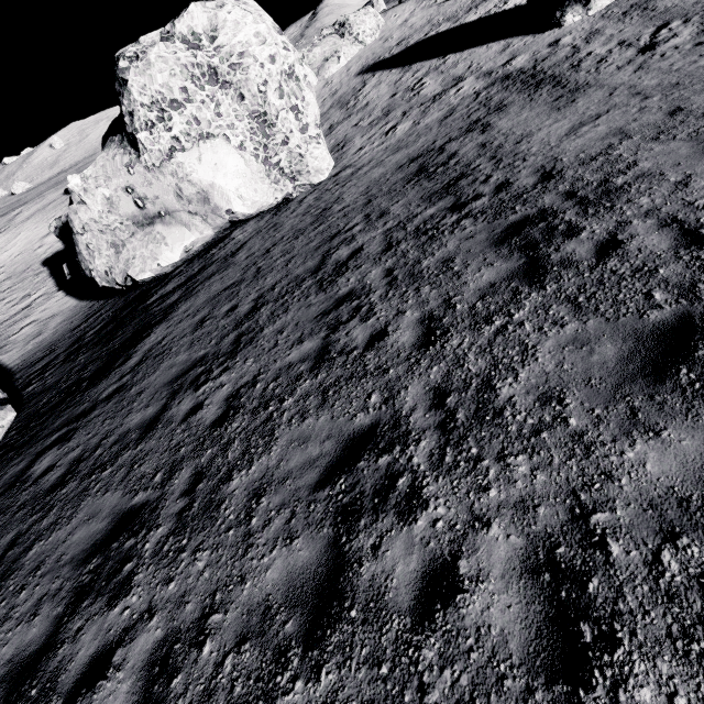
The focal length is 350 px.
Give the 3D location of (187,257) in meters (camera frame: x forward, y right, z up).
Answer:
(17.58, -8.21, 4.70)

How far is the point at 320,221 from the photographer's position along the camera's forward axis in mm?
13094

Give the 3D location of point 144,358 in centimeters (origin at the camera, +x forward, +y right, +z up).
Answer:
(1086, -640, -19)

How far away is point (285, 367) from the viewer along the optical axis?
7.10m

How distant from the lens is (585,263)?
5.77 metres

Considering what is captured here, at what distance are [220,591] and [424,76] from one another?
90.8ft

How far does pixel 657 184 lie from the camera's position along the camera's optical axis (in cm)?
656

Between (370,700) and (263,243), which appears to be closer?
(370,700)

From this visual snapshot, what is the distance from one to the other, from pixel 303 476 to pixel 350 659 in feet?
6.94

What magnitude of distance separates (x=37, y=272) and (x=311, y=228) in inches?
1356

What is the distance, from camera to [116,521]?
5.79 m

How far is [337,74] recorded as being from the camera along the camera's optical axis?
100ft

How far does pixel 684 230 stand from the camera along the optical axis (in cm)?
542

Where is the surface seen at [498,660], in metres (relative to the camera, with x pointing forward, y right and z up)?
(2.79, 1.16, -2.45)

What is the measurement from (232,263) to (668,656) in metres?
14.7

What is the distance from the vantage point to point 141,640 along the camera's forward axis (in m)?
4.09

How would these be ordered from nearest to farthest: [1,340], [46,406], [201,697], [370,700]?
[370,700] → [201,697] → [46,406] → [1,340]

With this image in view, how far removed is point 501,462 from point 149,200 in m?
17.4

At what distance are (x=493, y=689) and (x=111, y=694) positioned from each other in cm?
398

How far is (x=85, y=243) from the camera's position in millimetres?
17047

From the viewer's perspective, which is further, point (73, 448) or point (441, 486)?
point (73, 448)

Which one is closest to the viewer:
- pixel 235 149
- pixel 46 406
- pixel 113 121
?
pixel 46 406

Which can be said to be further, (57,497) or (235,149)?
(235,149)
